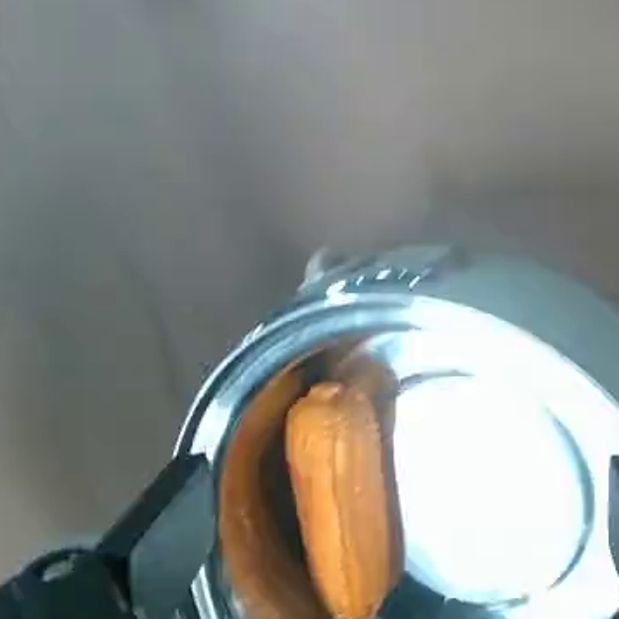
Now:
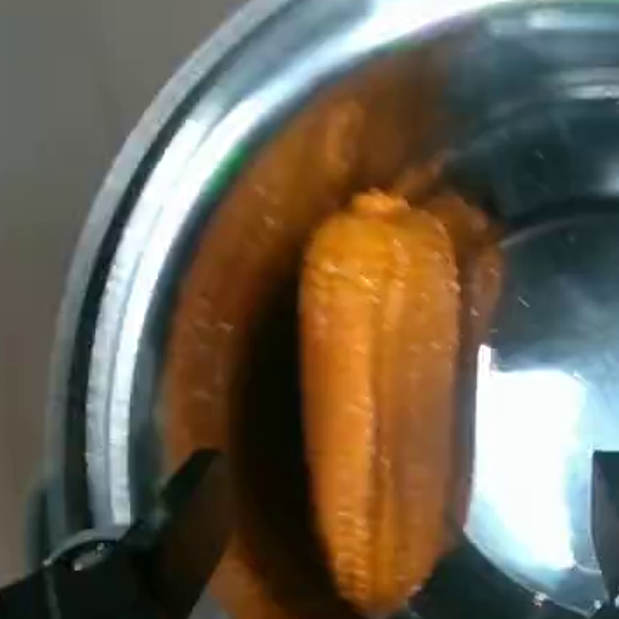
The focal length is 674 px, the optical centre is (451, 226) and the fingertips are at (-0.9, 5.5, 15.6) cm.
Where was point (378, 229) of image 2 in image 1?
[324, 411]
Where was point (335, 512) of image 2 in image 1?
[324, 570]
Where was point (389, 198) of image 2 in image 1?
[330, 386]
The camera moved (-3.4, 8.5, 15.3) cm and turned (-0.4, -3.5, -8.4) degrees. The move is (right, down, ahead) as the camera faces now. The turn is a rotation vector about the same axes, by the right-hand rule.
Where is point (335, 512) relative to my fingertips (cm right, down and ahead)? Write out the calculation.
Match in image 1: (324, 570)
Lens distortion: small, but there's too little parallax to triangulate reliably
Depth by eye ≈ 19.5 cm
Right of the camera = (x − centre x) × depth / focal length = (335 − 451) × 19.5 / 674 = -3.4 cm
Down from the camera = (y − centre y) × depth / focal length = (512 − 226) × 19.5 / 674 = 8.3 cm
From the fingertips = (right, down, depth) − fingertips = (-3.4, 8.3, 19.5) − (-0.9, 5.5, 15.6) = (-2.5, 2.8, 3.9) cm
Would the fingertips close on that exact spot? no
